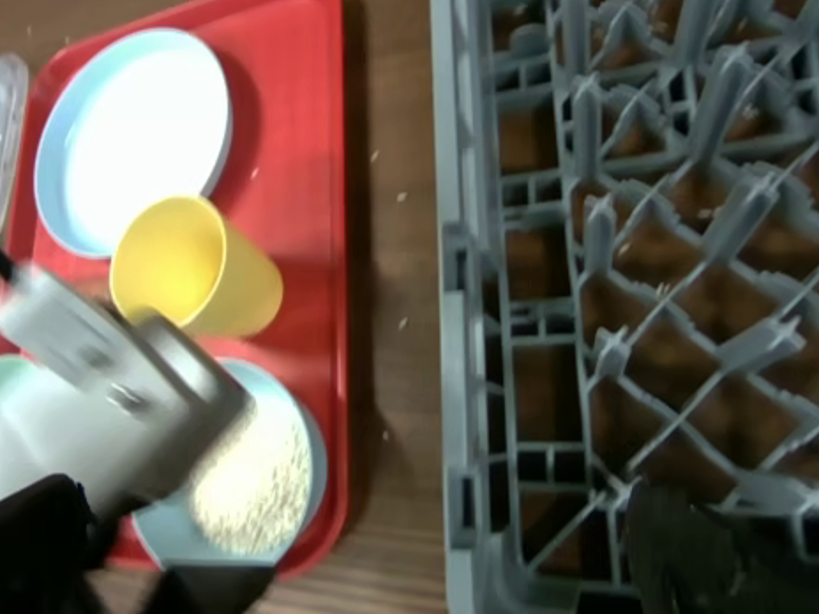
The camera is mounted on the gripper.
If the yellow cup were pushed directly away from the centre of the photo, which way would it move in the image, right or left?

left

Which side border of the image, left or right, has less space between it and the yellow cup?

left

